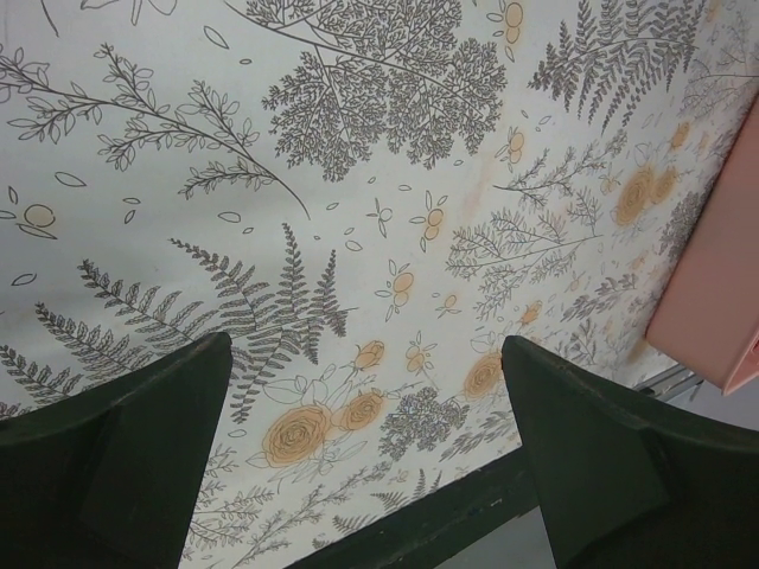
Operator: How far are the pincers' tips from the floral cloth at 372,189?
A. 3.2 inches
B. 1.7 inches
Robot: A
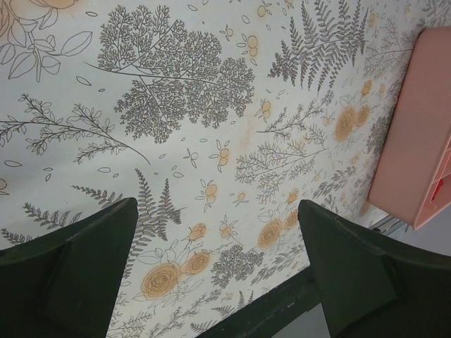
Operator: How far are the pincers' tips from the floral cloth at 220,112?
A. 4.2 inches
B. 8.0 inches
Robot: A
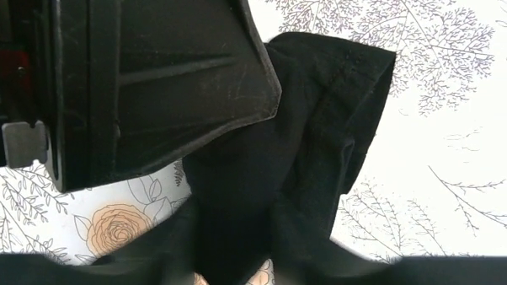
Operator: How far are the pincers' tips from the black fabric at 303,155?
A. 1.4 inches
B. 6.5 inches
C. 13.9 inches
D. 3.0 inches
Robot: A
